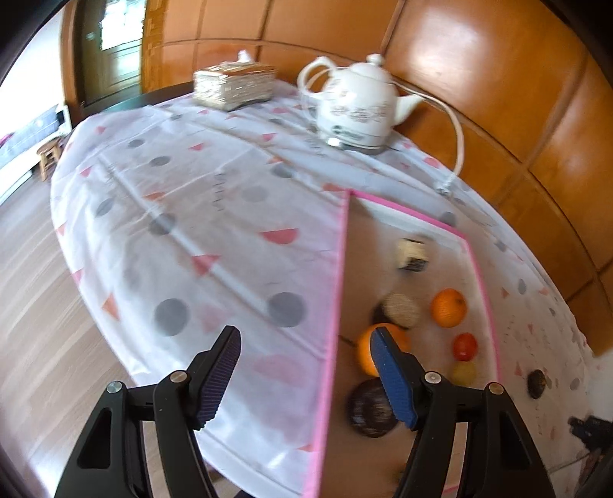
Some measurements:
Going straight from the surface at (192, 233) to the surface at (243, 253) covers 56 millimetres.
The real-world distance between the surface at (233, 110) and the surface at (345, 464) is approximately 583 millimetres.
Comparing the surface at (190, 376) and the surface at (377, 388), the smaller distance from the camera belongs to the surface at (190, 376).
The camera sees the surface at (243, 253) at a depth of 206 millimetres.
